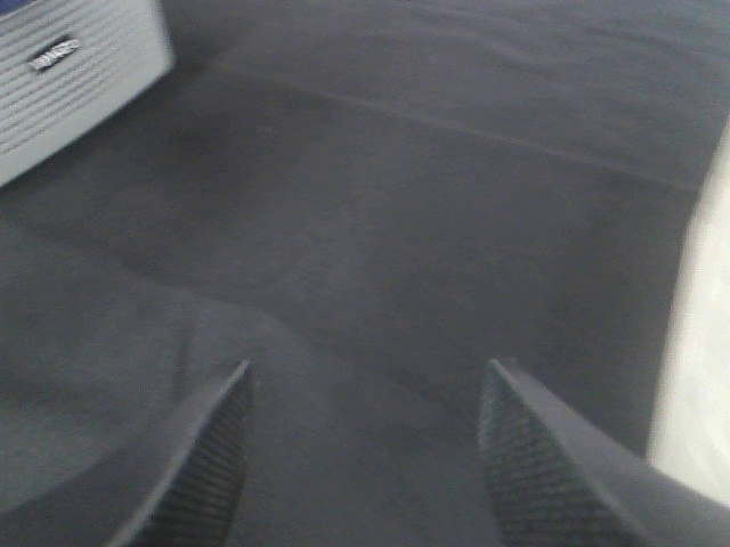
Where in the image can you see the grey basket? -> (69, 80)
